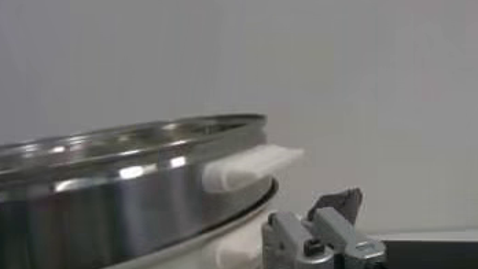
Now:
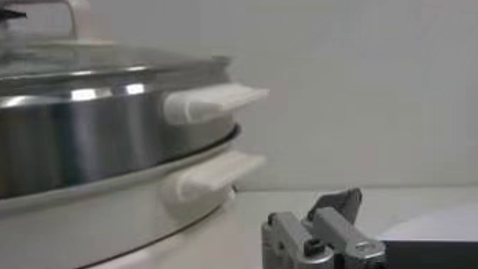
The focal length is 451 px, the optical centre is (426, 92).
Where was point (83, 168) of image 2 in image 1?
[131, 243]
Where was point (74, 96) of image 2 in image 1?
[123, 175]
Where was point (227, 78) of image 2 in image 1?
[263, 140]
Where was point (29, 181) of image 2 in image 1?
[83, 260]
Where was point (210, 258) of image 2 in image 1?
out of view
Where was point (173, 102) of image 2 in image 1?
[211, 171]
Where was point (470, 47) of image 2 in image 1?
out of view
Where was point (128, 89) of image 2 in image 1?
[171, 163]
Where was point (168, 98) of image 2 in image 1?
[206, 167]
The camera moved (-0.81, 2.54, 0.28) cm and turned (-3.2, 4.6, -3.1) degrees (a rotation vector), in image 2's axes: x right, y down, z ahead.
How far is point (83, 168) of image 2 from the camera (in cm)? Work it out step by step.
In image 1: (131, 243)
Lens distortion: too large to triangulate
Depth by eye ≈ 28.8 cm
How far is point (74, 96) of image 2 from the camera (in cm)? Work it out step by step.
In image 1: (123, 175)
Lens distortion: small
With the camera's turn undone = (123, 175) rotated by (3.2, -4.6, 3.1) degrees = (66, 135)
Parallax in y = 135 - 96 = 39 px
Pixels from centre = 135 - 92 = 43 px
Depth = (focal length · move down - pixels from centre · move ahead) / parallax = (451 · 2.54 - 43 · 0.28) / 39 = (1145.54 - 12.04) / 39 = 1133.5 / 39 = 29.1 cm
